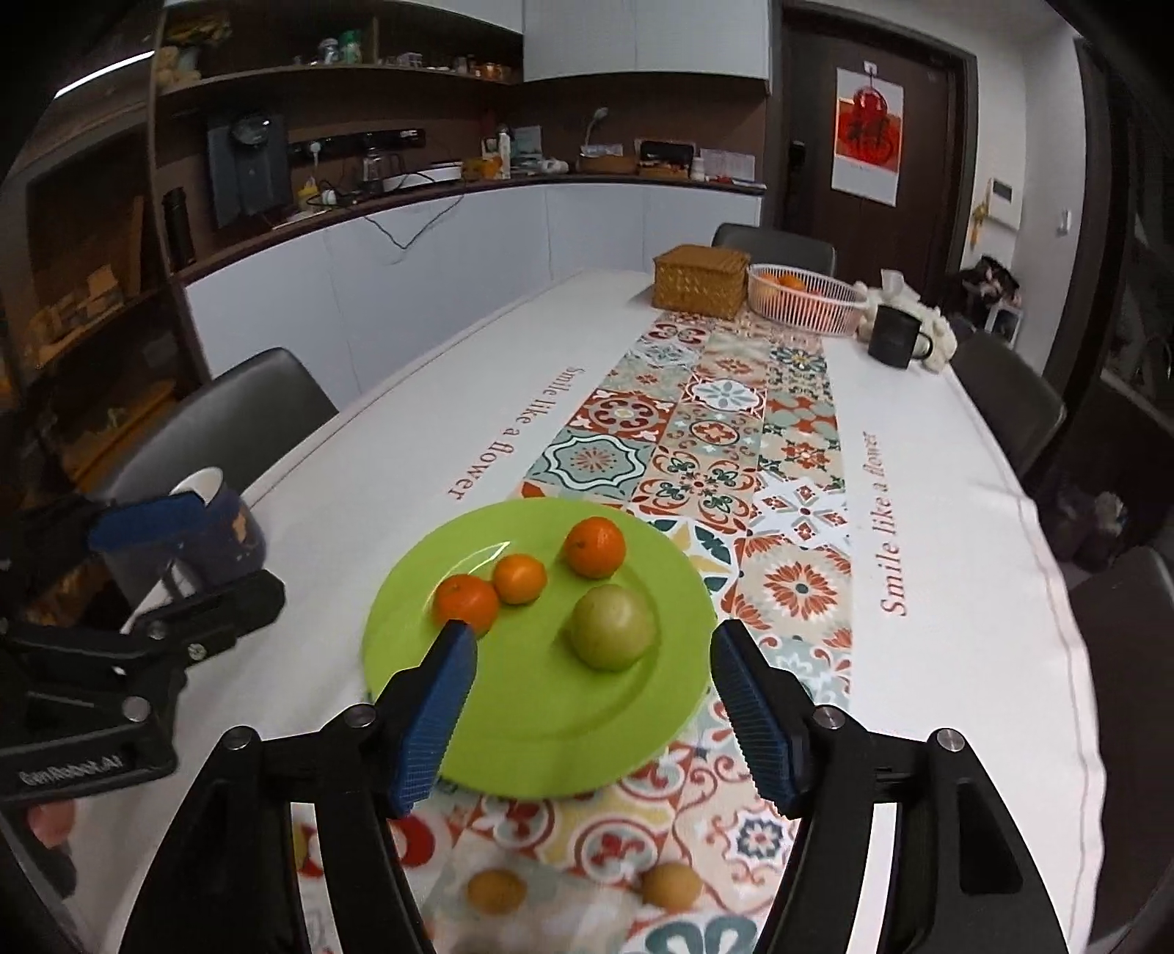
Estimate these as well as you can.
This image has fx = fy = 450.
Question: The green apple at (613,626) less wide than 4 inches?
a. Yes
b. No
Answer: a. Yes

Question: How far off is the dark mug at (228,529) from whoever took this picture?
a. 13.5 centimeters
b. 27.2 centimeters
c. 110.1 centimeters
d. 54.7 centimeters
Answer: b. 27.2 centimeters

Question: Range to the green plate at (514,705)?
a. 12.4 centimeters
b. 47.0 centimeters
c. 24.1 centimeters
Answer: c. 24.1 centimeters

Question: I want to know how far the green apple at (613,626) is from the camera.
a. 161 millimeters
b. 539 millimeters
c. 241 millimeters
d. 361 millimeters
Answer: c. 241 millimeters

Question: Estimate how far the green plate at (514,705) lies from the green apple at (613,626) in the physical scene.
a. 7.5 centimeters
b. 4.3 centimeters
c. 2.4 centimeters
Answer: a. 7.5 centimeters

